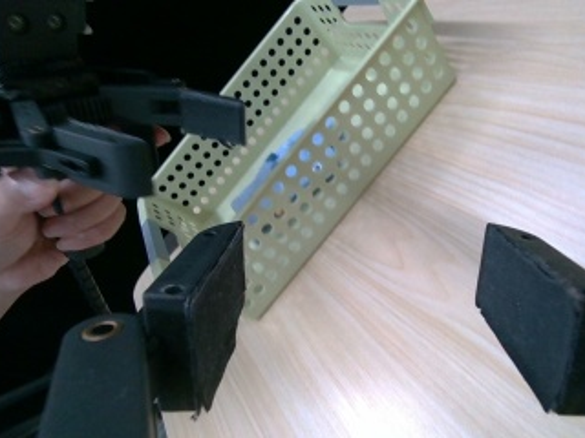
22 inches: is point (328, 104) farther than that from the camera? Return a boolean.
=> false
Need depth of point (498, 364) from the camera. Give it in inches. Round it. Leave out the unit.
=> 8
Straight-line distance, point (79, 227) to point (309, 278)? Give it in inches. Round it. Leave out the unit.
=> 7
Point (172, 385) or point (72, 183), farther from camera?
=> point (72, 183)
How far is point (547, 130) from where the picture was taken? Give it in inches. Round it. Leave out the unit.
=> 9
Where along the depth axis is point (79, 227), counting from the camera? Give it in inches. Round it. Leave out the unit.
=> 9
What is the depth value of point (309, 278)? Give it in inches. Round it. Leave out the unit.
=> 13
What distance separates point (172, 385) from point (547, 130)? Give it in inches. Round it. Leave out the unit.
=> 10
